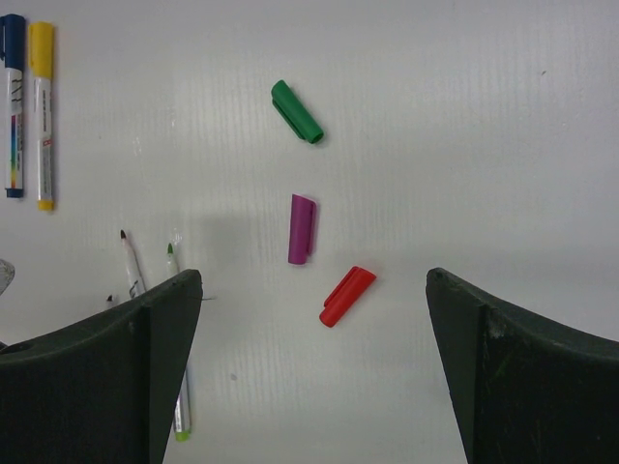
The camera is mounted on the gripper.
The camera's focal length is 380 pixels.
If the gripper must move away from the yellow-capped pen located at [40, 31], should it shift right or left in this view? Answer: right
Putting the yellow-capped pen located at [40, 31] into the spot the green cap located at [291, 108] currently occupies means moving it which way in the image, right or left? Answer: right
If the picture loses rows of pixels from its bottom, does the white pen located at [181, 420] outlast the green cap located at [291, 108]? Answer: no
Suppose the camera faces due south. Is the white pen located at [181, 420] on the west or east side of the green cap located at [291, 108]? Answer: east
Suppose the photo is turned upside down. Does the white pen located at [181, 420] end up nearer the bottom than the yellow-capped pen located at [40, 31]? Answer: no
